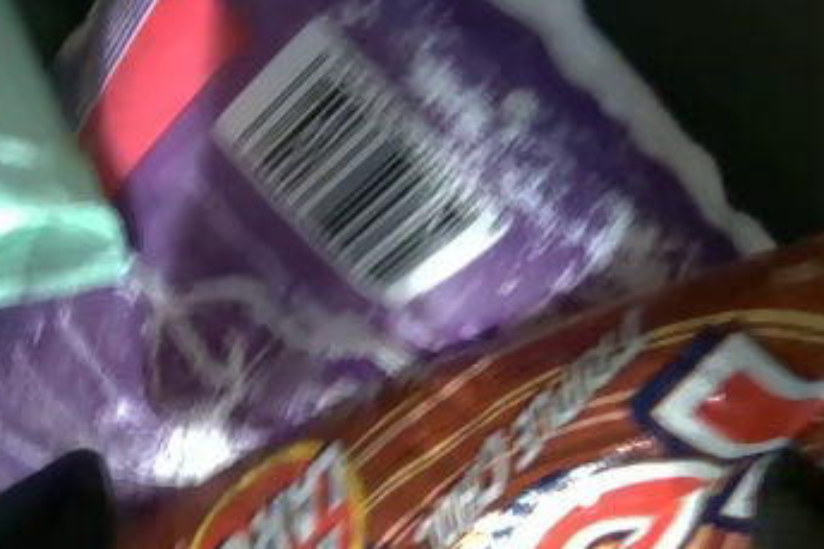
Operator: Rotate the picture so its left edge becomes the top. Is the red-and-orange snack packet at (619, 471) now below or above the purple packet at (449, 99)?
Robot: below
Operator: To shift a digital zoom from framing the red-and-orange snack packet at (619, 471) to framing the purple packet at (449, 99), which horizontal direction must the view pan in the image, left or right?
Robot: left
